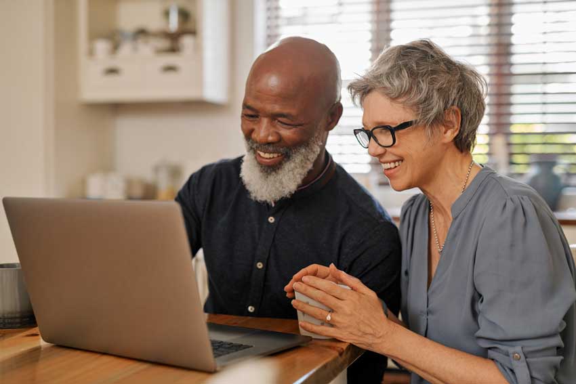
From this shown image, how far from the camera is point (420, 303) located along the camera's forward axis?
4.60 feet

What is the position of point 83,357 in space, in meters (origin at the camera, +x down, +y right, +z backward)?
(0.27, -0.34, -1.06)

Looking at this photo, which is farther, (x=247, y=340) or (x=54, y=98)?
(x=54, y=98)

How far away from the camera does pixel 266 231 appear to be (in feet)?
5.57

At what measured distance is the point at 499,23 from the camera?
3.29 m

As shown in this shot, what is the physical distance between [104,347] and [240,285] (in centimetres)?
67

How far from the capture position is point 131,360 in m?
1.04

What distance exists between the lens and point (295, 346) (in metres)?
1.14

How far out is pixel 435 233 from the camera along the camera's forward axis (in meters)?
1.48

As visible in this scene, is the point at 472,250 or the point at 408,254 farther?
the point at 408,254

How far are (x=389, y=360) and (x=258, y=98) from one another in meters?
1.65

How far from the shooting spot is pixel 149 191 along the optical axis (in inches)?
139

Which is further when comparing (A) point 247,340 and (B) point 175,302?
(A) point 247,340

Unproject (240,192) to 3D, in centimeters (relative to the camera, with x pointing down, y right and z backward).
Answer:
(0, -13, -178)

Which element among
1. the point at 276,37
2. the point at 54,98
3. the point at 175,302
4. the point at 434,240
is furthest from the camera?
the point at 276,37

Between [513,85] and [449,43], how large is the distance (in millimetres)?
395

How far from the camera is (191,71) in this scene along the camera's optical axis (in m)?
3.10

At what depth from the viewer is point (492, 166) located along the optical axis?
10.4 ft

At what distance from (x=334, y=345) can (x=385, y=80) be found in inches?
22.2

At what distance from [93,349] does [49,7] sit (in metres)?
2.33

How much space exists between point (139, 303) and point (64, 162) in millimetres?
2298

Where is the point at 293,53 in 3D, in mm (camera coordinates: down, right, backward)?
(-351, 15, -1632)

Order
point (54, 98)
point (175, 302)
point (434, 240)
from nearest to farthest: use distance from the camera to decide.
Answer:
point (175, 302)
point (434, 240)
point (54, 98)
